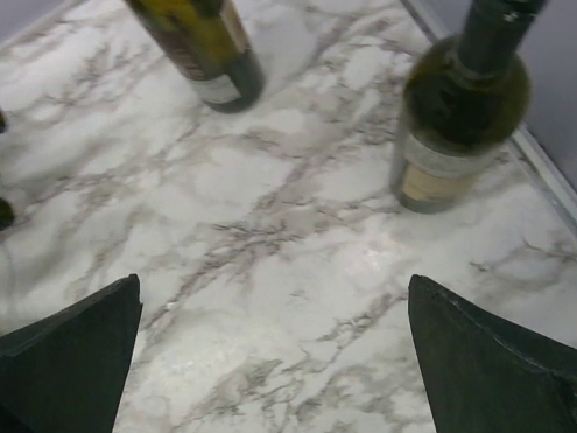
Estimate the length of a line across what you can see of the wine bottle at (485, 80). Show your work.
Physical size ≈ 6.3 cm
Endpoints: (433, 46), (526, 108)
Apparent size = √((526 − 433)² + (108 − 46)²) = 112 px
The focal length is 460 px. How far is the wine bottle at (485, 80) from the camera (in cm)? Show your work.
Distance from the camera = focal length × physical size ÷ apparent size = 460 × 6.3 ÷ 112 = 25.9 cm
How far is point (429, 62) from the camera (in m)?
0.259
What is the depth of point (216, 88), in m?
0.432
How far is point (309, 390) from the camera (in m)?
0.437
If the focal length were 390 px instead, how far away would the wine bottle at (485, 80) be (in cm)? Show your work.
Distance from the camera = focal length × physical size ÷ apparent size = 390 × 6.3 ÷ 112 = 21.9 cm
